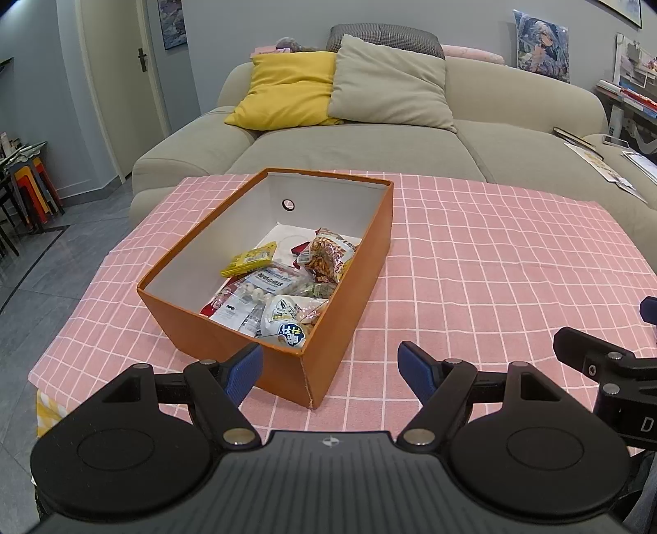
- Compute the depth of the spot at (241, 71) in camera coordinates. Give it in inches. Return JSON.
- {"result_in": 43}
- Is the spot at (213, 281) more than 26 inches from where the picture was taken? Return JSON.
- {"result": false}
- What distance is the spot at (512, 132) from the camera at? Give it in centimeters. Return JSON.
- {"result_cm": 92}
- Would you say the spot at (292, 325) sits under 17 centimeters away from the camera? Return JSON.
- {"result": false}
